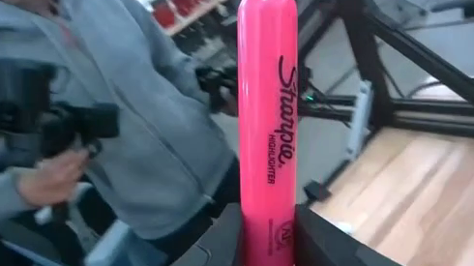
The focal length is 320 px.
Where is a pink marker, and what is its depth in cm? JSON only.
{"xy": [267, 11], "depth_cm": 8.2}
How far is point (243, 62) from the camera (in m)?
0.088
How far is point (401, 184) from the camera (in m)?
0.501
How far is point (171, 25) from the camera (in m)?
2.944
